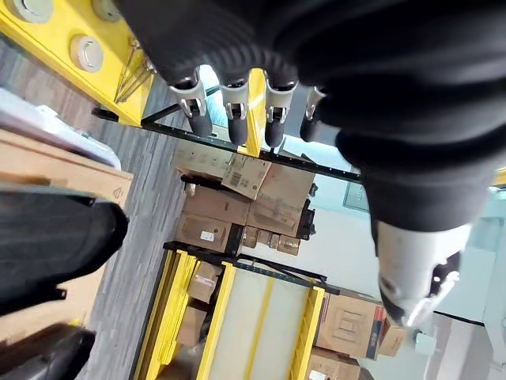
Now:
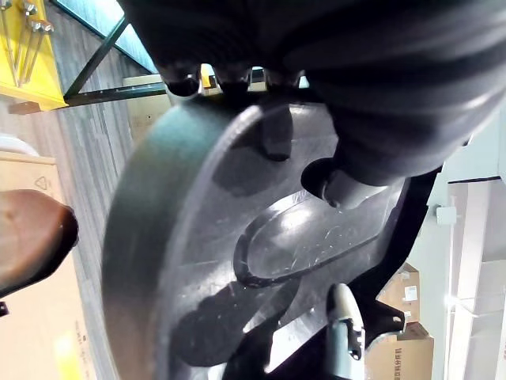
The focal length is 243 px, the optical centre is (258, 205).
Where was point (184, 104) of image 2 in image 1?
moved
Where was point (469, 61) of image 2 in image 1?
moved
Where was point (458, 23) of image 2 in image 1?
moved
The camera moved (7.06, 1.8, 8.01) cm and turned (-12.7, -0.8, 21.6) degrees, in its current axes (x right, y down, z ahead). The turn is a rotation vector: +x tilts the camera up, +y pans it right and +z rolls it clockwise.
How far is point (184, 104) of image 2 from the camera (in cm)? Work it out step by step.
In image 1: it moved, so can't triangulate
Depth by eye: about 11.6 cm
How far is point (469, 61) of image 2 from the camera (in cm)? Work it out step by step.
In image 1: it moved, so can't triangulate
Depth by eye: about 7.1 cm
